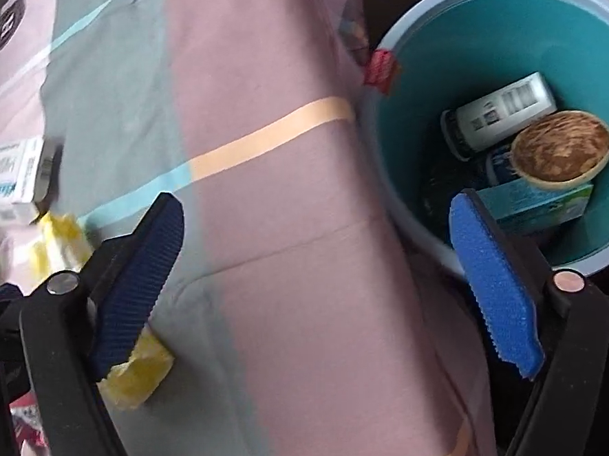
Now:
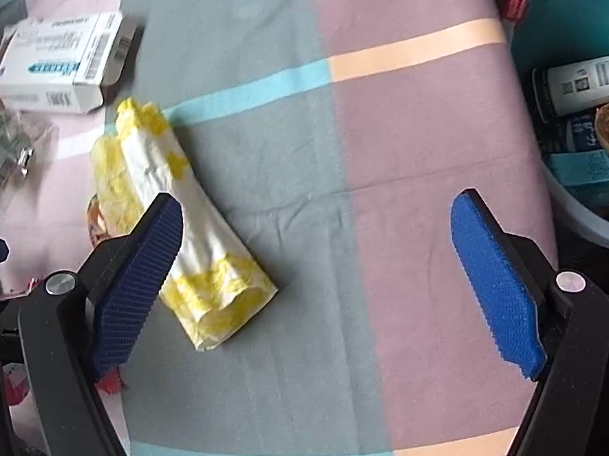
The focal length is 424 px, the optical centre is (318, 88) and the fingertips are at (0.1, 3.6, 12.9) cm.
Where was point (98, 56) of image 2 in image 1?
[28, 177]
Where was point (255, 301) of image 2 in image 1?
[160, 369]
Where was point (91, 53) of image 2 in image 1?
[23, 175]
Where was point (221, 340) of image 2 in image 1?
[135, 402]
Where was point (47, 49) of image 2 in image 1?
out of view
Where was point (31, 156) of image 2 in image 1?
out of view
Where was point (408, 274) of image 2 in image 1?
[272, 341]
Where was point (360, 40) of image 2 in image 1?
[214, 139]
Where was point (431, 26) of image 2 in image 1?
[273, 116]
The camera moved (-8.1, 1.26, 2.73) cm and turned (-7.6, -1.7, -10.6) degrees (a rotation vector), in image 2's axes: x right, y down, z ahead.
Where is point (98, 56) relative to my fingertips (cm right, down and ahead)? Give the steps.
In image 1: (28, 177)
Lens distortion: too large to triangulate
Depth by eye ≈ 26.1 cm
Right of the camera ≈ -15.0 cm
Down from the camera ≈ -2.2 cm
Offset = (right, down, depth) − fingertips = (-15.0, -2.2, 26.1) − (0.1, 3.6, 12.9) = (-15.1, -5.8, 13.2) cm
Between the fingers? no
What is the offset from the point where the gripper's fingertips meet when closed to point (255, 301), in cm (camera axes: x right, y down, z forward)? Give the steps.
In image 1: (160, 369)
Lens distortion: too large to triangulate
Depth by eye ≈ 17.8 cm
Right of the camera ≈ -2.9 cm
Down from the camera ≈ 9.9 cm
Offset = (right, down, depth) − fingertips = (-2.9, 9.9, 17.8) − (0.1, 3.6, 12.9) = (-3.0, 6.3, 4.9) cm
Between the fingers? no
